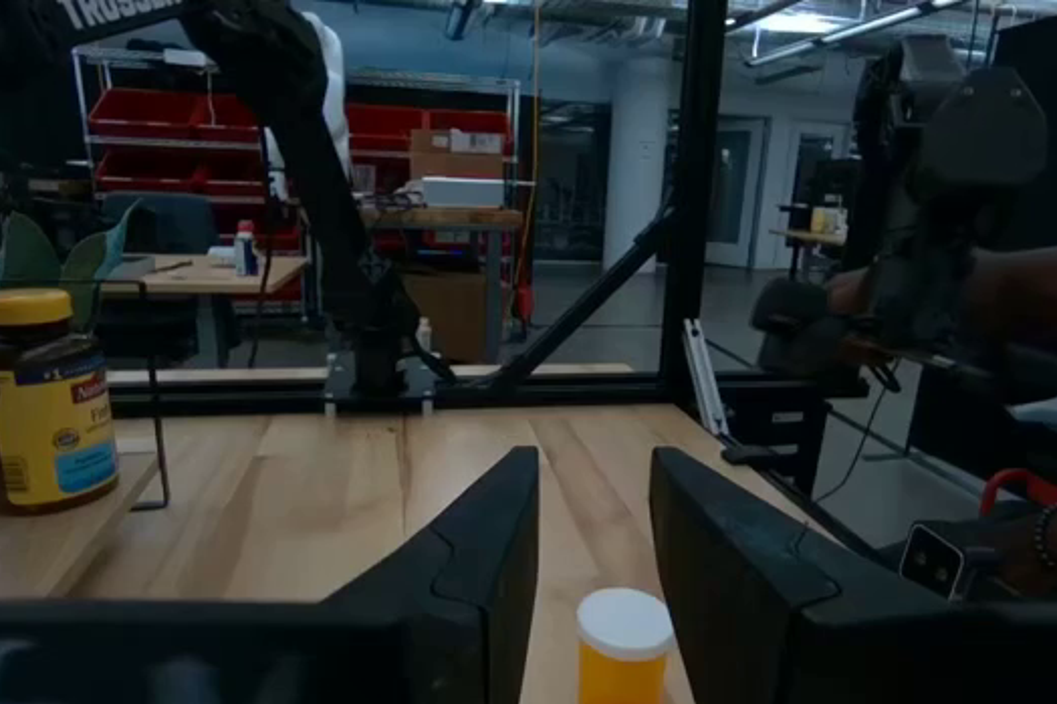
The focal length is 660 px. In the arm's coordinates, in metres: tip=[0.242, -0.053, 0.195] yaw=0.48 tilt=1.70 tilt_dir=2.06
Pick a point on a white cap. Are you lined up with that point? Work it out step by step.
White cap: at (626, 624)
Spot straight below the gripper: below the picture
Gap right in the picture ≈ 0.031 m
Gap up in the picture ≈ 0.155 m
Picture right, in the arm's axes = (cos(yaw), sin(yaw)) = (cos(0.48), sin(0.48)) = (0.887, 0.462)
Picture up, in the arm's axes = (-sin(yaw), cos(yaw)) = (-0.462, 0.887)
Move = gap right × picture right + gap up × picture up = 0.031 × (0.887, 0.462) + 0.155 × (-0.462, 0.887) = (-0.044, 0.152) m
Goal = tip + move = (0.242, -0.053) + (-0.044, 0.152) = (0.198, 0.099) m
Distance to move = √((-0.044)² + 0.152²) = 0.158 m
Lined up (within 0.02 m)? 0.158 ≥ 0.02, so no
